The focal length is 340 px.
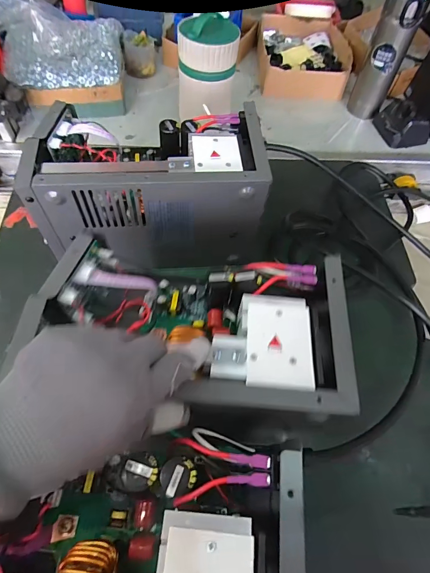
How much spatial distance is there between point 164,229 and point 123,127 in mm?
336

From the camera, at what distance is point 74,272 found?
285 mm

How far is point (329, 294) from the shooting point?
284mm

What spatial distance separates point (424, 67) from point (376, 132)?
16.4 centimetres

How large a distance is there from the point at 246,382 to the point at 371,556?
24.9 centimetres

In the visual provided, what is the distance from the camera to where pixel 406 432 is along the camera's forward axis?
0.39 meters

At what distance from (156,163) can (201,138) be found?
6.7 centimetres

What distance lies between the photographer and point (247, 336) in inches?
10.78

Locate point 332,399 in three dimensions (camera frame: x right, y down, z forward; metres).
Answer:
(0.083, 0.081, 0.243)

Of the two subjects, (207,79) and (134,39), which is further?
(134,39)

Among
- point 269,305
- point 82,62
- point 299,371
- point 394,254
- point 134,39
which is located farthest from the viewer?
point 134,39

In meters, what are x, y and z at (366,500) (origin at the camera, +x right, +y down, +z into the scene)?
(0.158, 0.223, 0.356)

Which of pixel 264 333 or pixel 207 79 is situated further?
pixel 207 79

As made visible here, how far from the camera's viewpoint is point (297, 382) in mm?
256

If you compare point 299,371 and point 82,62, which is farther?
point 82,62

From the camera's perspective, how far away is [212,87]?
1.821 feet

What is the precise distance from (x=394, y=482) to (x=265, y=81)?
28.13 inches

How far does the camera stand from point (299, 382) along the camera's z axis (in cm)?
25.6

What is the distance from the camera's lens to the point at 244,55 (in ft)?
2.56

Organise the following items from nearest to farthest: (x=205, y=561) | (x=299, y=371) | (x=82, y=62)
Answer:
1. (x=205, y=561)
2. (x=299, y=371)
3. (x=82, y=62)

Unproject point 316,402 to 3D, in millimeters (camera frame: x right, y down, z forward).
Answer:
(73, 83, 245)

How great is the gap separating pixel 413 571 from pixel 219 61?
67.7 cm

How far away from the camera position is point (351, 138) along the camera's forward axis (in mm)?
716
